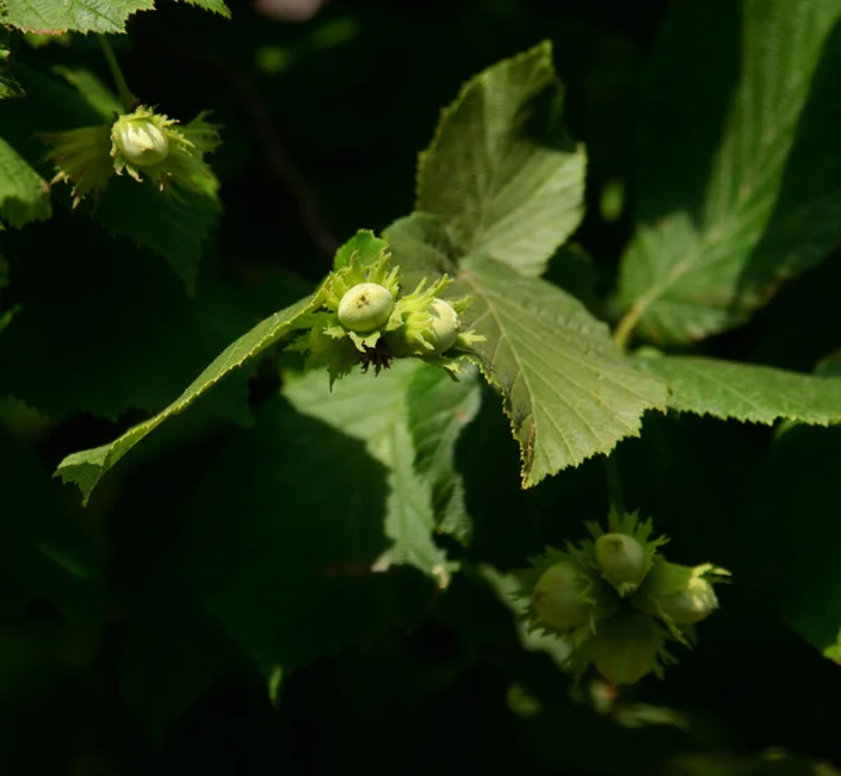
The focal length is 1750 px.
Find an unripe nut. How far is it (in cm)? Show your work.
Pixel: (561, 597)
Edges: (551, 566), (571, 628)
Span in pixels = √((571 - 551)² + (628 - 566)²) = 65 px
Actual span ≈ 1.6 cm
Distance from the camera = focal length · actual span / span in pixels = 1750 · 1.6 / 65 = 43.1 cm
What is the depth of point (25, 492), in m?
0.522
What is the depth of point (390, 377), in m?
0.529
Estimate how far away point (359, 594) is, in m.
0.496
